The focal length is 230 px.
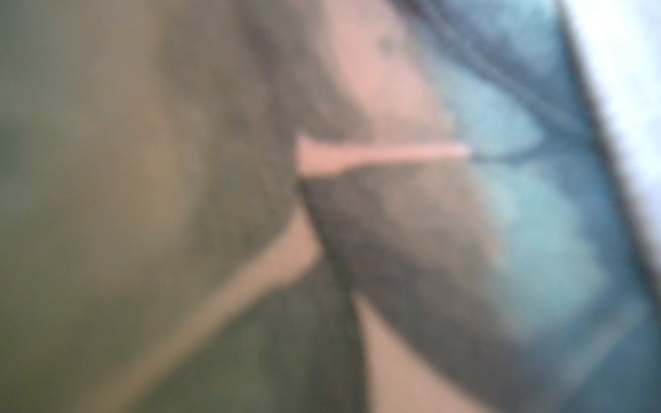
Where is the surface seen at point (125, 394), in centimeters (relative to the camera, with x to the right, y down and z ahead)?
(-5.8, 5.2, 6.7)

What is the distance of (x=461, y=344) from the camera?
0.279 ft

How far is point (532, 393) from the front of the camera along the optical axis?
8.4 cm

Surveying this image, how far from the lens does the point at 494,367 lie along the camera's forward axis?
0.281 feet

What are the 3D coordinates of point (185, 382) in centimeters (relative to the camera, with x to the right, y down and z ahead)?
(-4.2, 5.1, 7.0)

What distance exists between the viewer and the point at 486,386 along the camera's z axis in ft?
0.215

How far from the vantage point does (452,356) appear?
82mm

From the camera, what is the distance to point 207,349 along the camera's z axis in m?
0.074

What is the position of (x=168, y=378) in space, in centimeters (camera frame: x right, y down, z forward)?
(-4.7, 4.9, 6.9)

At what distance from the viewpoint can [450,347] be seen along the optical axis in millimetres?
87

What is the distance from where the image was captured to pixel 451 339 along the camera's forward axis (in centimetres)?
8.8

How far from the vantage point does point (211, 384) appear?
71 millimetres
